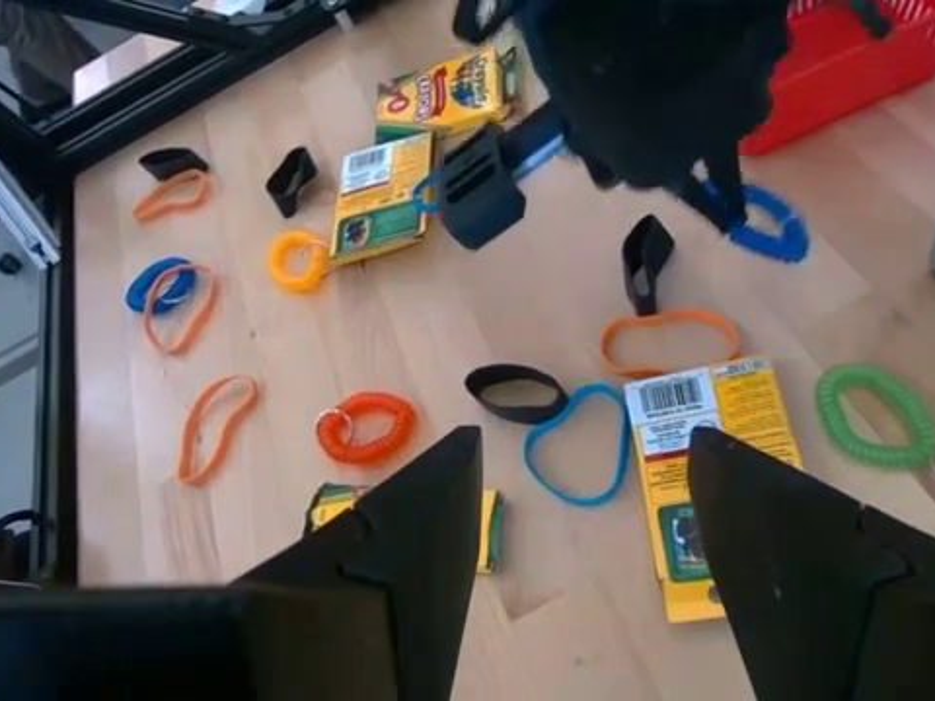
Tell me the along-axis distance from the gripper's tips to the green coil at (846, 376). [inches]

About 7.0 inches along the axis.

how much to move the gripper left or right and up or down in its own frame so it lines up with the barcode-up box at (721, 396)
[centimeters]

Move 7.7 centimeters right and 7.1 centimeters down.

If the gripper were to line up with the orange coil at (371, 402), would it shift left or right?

I'd say left.

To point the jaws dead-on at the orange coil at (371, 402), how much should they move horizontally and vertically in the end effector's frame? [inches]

Go 4.2 inches left and 4.0 inches down.

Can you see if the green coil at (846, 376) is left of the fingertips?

no

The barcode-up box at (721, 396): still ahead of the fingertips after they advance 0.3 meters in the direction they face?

no

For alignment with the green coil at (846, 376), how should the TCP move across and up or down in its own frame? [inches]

Move 5.3 inches right and 2.4 inches down.

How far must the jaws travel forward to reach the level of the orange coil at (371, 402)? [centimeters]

That'd be 23.4 centimeters.

